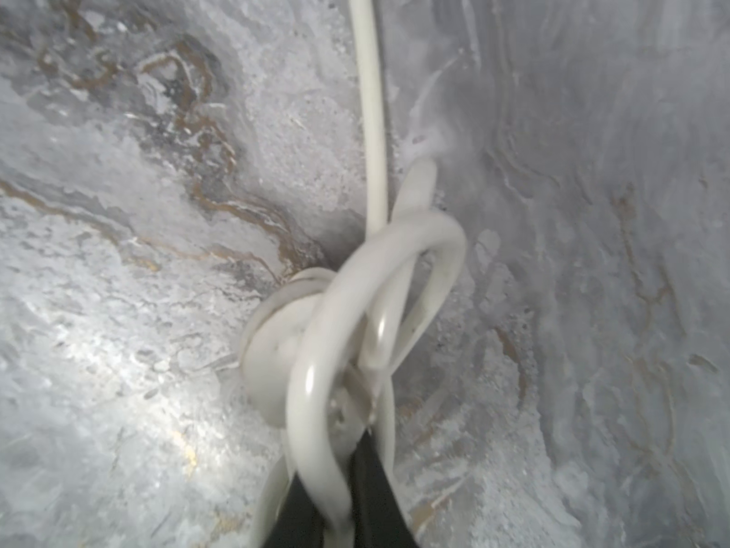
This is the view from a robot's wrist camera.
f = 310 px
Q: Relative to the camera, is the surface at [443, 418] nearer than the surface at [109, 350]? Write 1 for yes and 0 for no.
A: 0
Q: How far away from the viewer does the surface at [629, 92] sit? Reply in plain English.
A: Estimated at 5.7 inches.
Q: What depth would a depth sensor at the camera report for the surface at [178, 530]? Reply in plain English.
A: It's roughly 4.3 inches from the lens.
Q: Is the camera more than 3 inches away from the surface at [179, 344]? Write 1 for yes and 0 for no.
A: 1
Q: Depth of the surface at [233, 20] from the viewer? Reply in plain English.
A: About 3.7 inches.
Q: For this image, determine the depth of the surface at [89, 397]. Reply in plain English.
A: Looks like 3.7 inches.
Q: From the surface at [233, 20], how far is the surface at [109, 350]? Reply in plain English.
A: Roughly 4.2 inches.
